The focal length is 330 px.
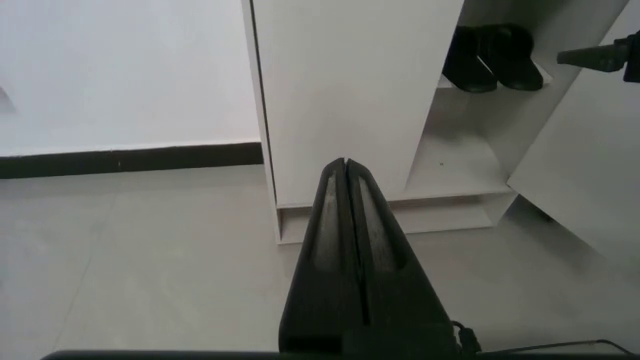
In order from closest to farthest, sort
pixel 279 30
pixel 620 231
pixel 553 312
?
pixel 279 30 → pixel 620 231 → pixel 553 312

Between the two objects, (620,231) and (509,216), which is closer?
(620,231)

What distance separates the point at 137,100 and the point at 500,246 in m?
0.92

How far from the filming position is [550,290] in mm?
714

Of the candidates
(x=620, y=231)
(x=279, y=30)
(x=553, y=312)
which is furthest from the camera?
(x=553, y=312)

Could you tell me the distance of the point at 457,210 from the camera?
0.81 meters

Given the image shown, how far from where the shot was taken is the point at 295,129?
1.655ft

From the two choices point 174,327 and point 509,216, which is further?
point 509,216

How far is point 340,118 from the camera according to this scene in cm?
50.3

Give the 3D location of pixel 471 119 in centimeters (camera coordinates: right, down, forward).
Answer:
(39.1, -16.6, 83.2)

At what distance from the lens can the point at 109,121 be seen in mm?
765

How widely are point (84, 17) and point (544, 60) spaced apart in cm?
86.7

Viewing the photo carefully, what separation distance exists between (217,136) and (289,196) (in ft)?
1.07

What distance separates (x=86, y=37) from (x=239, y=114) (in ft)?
1.09

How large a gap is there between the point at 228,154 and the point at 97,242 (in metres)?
0.36

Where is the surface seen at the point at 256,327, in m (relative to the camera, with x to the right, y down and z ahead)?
(-0.123, 0.282, 0.636)

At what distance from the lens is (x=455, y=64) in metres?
0.58

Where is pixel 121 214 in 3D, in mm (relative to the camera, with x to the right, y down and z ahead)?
(-479, 74, 784)

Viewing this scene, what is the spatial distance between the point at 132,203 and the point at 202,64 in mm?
387

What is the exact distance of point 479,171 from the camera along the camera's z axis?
0.73 meters

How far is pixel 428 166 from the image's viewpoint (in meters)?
0.73

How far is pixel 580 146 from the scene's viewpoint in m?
0.55
